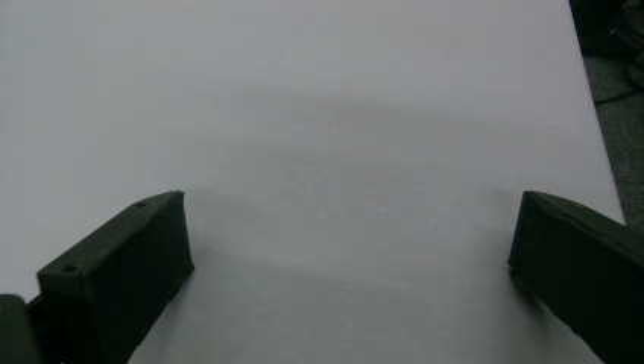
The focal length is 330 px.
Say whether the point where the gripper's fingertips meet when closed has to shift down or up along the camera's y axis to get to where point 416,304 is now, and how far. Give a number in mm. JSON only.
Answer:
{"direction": "down", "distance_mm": 34}

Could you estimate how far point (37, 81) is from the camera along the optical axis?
14.5 cm

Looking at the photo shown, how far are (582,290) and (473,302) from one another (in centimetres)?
4.1

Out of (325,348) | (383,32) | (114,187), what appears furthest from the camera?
(383,32)

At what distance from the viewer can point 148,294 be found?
7.2 centimetres

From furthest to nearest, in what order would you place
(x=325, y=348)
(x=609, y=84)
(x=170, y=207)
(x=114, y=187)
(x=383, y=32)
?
(x=609, y=84)
(x=383, y=32)
(x=114, y=187)
(x=325, y=348)
(x=170, y=207)

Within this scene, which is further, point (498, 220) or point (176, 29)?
point (176, 29)

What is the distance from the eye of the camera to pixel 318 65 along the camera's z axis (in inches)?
5.85

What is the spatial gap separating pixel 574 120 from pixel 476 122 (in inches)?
1.64

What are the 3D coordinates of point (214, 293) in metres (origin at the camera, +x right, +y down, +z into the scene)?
(-0.035, 0.037, 0.109)

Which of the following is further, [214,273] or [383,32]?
[383,32]

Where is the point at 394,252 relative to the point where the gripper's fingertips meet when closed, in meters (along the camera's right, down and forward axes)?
(0.016, 0.018, 0.002)

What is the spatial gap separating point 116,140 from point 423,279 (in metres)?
0.129

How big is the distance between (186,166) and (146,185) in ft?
0.053

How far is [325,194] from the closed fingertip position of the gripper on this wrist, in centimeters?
1.3

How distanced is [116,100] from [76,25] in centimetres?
5.6

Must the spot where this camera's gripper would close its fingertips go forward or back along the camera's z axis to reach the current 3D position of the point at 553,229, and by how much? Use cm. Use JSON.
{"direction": "back", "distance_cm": 3.6}

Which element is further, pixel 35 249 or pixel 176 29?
pixel 176 29

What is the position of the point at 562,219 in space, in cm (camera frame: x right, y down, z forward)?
(5.5, 0.9, 7.4)

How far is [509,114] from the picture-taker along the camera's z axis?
138 millimetres

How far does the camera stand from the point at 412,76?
146 millimetres

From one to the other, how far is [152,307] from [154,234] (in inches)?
0.65

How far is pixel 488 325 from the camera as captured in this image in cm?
10.5

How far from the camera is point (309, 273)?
11.2cm

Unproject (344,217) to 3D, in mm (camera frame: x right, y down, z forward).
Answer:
(8, 13, 120)

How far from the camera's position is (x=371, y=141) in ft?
0.434

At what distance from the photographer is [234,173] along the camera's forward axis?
0.416 ft
